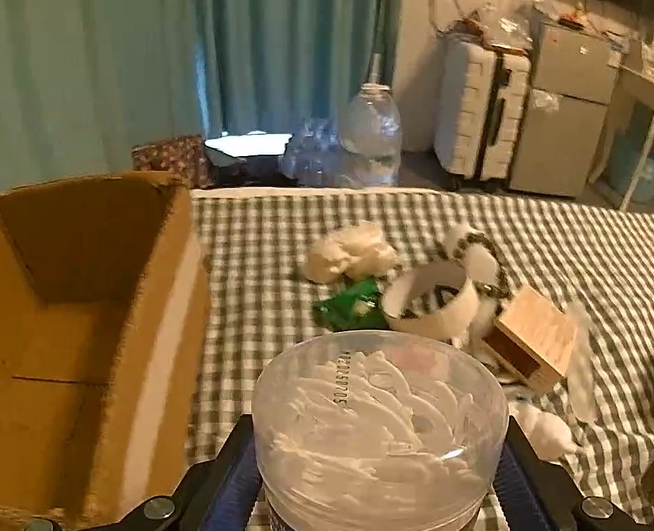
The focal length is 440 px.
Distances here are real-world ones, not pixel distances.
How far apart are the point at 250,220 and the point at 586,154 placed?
168.1cm

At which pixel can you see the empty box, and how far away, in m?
(39, 337), 0.366 m

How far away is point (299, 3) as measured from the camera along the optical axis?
5.519 feet

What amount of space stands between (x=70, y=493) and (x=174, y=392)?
0.14 m

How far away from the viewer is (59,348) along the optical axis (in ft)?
1.17

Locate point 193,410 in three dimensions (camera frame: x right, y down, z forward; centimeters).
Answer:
(-10.8, 11.2, 32.0)

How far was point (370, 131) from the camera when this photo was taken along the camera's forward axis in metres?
1.49

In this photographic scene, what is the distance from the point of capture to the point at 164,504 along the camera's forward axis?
7.2 centimetres

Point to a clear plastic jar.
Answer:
(378, 450)

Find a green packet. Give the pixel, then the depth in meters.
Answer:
(350, 305), 0.378 meters

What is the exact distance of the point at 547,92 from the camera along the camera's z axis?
1.45 m

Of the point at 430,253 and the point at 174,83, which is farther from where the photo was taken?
the point at 174,83

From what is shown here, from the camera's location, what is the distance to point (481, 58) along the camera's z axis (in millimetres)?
1396

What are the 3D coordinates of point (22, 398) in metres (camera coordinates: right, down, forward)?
(-0.285, 0.111, 0.314)

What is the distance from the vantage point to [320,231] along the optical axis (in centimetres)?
48.6

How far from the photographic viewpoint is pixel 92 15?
36.45 inches

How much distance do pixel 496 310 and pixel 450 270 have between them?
56 millimetres

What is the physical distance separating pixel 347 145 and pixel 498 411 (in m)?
1.55

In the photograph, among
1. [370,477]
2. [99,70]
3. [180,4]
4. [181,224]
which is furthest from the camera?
[180,4]

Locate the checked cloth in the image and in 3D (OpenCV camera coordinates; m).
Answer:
(604, 266), at (0.336, -0.006, 0.453)

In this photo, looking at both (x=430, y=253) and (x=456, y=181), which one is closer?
(x=430, y=253)
